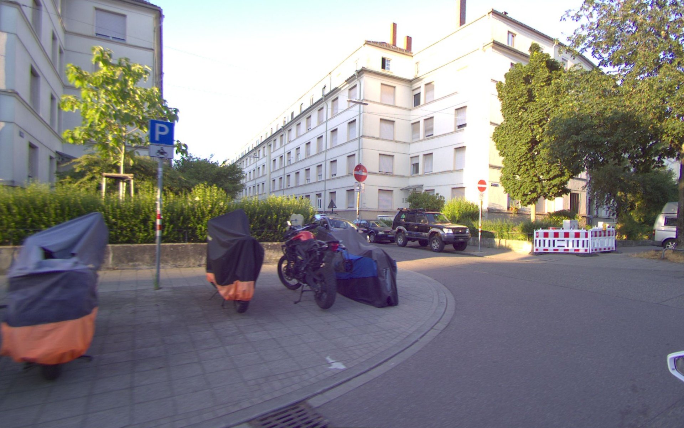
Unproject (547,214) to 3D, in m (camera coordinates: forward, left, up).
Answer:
(25.21, -14.56, 0.14)

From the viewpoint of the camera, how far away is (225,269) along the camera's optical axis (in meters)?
4.98

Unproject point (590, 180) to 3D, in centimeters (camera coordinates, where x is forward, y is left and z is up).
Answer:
(2860, -2003, 280)

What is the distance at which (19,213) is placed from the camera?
735 cm

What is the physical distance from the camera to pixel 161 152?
6452mm

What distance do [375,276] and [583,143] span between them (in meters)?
13.4

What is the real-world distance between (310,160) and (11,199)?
34.0 meters

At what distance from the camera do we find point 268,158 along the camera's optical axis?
191 ft

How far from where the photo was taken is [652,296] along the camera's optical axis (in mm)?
6931

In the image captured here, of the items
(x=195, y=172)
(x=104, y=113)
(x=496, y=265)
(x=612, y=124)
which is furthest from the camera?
(x=195, y=172)

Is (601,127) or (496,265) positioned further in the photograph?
(601,127)

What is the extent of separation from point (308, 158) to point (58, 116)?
24361 millimetres

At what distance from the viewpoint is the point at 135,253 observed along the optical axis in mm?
8274

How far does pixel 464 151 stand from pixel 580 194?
12.6 metres

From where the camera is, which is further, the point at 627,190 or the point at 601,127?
the point at 627,190

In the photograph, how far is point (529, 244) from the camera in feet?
53.6

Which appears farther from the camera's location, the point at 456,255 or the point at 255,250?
the point at 456,255

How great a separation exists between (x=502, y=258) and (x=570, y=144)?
5982mm

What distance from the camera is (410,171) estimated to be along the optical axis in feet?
107

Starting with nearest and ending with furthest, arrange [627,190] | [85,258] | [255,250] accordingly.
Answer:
[85,258] → [255,250] → [627,190]

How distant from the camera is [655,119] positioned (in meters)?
14.7

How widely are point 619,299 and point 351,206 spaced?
83.0ft

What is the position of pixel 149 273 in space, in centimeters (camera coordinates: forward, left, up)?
(772, 431, -119)
